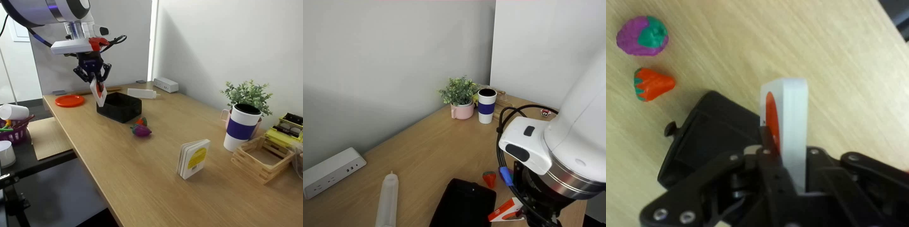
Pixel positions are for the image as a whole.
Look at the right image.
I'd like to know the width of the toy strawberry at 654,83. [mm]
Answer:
Somewhere near 45 millimetres.
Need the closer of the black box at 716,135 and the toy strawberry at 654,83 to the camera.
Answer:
The toy strawberry is nearer.
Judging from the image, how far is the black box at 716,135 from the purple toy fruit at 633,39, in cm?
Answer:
Approximately 16.7 centimetres.
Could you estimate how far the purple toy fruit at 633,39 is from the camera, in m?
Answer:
Somewhere near 0.265 metres.
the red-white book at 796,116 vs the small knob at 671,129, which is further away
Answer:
I think the small knob.
